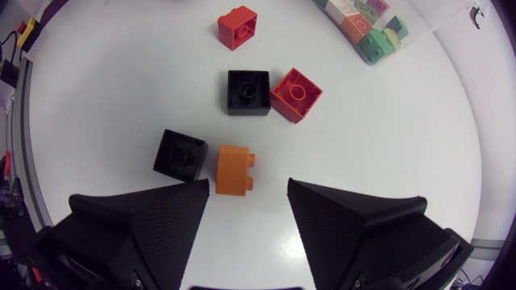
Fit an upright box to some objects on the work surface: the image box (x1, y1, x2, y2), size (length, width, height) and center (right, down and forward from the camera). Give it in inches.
- red toy brick: [218, 6, 257, 50]; [1.4, 0.9, 1.2]; [-0.8, -4.1, 5.7] in
- black toy brick: [227, 71, 271, 116]; [1.4, 1.2, 0.9]; [-0.3, -1.5, 5.6] in
- red toy brick: [271, 68, 322, 123]; [1.5, 1.3, 0.9]; [1.2, -1.5, 5.7] in

